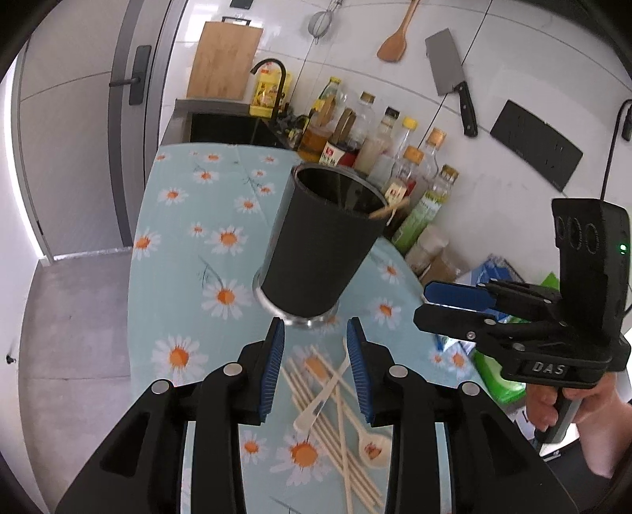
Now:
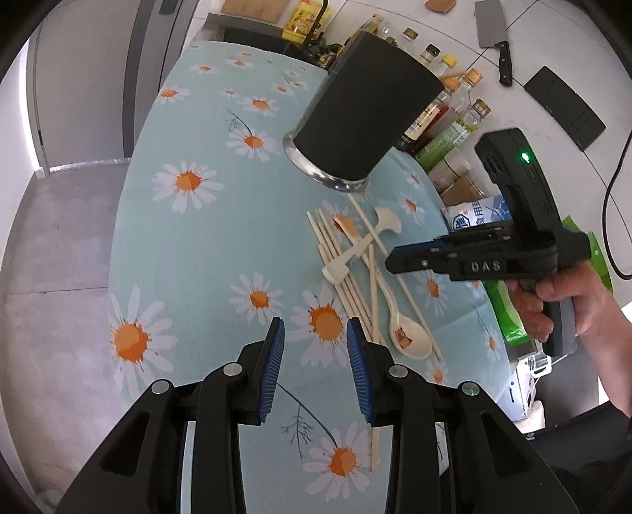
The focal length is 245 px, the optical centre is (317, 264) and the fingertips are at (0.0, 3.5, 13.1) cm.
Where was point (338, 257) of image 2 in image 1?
[310, 404]
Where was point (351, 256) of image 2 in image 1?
[319, 403]
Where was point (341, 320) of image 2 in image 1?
[316, 450]
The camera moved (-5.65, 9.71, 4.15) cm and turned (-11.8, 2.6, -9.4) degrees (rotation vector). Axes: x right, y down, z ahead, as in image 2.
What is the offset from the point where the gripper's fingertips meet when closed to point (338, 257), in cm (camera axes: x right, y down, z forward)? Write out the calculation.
Same point in image 1: (310, 404)
Lens distortion: too large to triangulate
Estimated depth ≈ 19.2 cm
Right of the camera = (x - centre x) · depth / focal length = (338 - 317) · 19.2 / 245 = 1.6 cm
Down from the camera = (y - centre y) · depth / focal length = (257 - 264) · 19.2 / 245 = -0.5 cm
From the fingertips = (right, down, depth) - fingertips = (1.6, -0.5, 19.2) - (0.0, 3.5, 13.1) = (1.6, -4.0, 6.1) cm
Between the fingers? no
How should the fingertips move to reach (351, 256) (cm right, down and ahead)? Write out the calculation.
Same point in image 1: (319, 403)
Lens distortion: too large to triangulate
Estimated depth ≈ 20.0 cm
Right of the camera = (x - centre x) · depth / focal length = (351 - 317) · 20.0 / 245 = 2.8 cm
Down from the camera = (y - centre y) · depth / focal length = (256 - 264) · 20.0 / 245 = -0.7 cm
From the fingertips = (right, down, depth) - fingertips = (2.8, -0.7, 20.0) - (0.0, 3.5, 13.1) = (2.8, -4.2, 6.9) cm
Between the fingers? no
